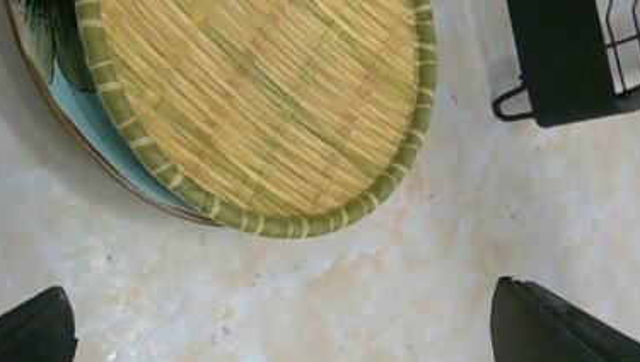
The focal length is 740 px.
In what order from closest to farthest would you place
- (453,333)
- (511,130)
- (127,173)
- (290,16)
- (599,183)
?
(127,173), (290,16), (453,333), (511,130), (599,183)

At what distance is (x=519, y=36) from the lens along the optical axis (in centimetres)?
42.0

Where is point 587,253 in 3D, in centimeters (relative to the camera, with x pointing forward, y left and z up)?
(49.8, -17.9, -4.9)

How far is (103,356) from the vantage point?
0.910 ft

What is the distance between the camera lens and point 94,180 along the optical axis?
28.2 centimetres

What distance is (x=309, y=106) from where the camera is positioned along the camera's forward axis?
12.82 inches

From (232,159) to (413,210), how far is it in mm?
133

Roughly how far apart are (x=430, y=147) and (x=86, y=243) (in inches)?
7.96

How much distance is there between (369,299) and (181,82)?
15.0 cm

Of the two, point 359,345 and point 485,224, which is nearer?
point 359,345

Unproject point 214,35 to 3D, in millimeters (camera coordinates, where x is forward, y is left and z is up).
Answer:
(299, 43, 59)

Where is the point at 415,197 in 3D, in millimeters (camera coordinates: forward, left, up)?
(396, -51, -9)

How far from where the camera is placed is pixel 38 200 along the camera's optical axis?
267 millimetres

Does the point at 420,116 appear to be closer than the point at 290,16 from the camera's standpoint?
No

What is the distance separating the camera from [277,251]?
13.16 inches

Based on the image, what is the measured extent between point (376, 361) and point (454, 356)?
0.197 ft

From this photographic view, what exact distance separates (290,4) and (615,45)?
268mm

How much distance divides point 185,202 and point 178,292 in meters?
0.05

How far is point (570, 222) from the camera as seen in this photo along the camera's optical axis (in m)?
0.49

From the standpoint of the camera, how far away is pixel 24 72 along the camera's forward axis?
10.54 inches

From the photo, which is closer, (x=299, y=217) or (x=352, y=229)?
(x=299, y=217)

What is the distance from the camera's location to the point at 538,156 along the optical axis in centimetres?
47.0

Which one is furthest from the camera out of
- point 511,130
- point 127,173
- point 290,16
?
point 511,130
